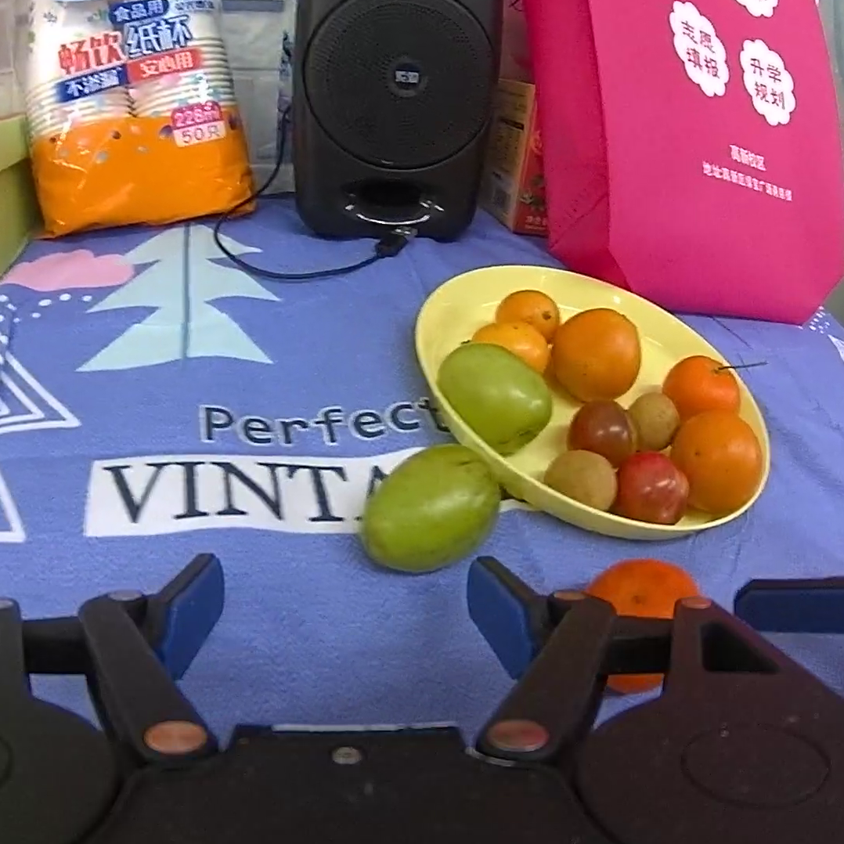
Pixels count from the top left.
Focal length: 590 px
- grip width for the green fruit at (x=433, y=510): 0.05 m
- depth reading for the black speaker: 0.28 m
- range to the green fruit at (x=433, y=510): 0.17 m
